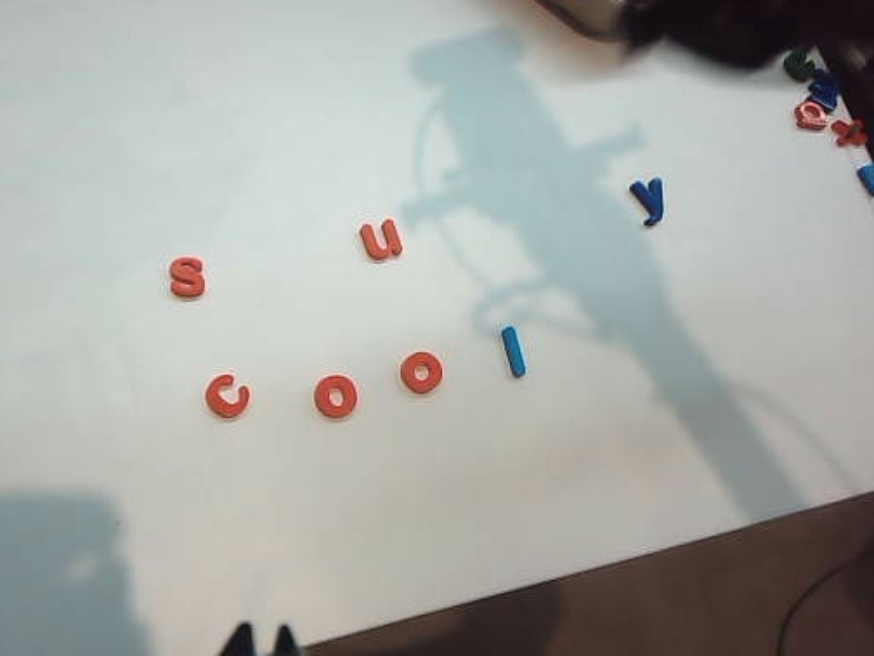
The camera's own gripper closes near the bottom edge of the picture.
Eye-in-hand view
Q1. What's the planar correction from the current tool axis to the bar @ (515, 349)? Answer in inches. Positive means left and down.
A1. -4.5, 6.4

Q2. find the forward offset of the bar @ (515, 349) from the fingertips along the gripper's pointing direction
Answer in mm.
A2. 361

